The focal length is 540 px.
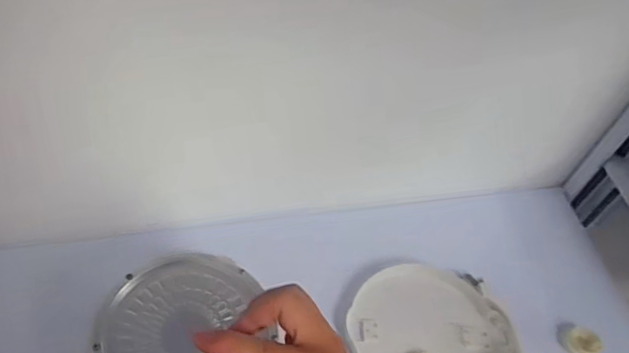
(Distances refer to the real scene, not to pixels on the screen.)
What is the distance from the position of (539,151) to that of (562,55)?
0.516ft

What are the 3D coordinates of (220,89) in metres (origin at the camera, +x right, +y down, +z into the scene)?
(-0.137, -0.122, 0.781)

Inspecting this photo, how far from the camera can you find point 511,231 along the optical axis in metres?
0.98

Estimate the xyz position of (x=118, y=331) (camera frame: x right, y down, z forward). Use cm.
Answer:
(-20.3, 16.1, 52.7)

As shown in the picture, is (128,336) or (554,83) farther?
(554,83)

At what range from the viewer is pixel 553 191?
0.94 m

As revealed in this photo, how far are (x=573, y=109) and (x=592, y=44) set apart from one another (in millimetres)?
99

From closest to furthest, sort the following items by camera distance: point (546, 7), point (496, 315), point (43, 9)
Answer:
point (43, 9) < point (496, 315) < point (546, 7)

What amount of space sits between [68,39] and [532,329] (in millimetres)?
842

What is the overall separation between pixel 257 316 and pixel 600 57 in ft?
2.32

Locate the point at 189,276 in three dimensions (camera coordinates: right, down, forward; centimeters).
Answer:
(-14.0, 11.1, 57.9)

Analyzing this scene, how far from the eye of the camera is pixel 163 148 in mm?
780

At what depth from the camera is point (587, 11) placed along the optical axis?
32.80 inches

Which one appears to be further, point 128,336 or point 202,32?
point 202,32

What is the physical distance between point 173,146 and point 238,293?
0.30 meters

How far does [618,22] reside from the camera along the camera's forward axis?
31.96 inches

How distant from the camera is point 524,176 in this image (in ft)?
3.20

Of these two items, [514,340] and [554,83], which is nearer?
[514,340]

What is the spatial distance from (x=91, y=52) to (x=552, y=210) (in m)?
0.75

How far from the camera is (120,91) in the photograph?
751mm

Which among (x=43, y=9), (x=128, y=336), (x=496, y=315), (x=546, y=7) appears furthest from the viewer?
(x=546, y=7)

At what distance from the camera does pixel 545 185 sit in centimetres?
95.7

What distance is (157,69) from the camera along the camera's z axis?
76.0cm
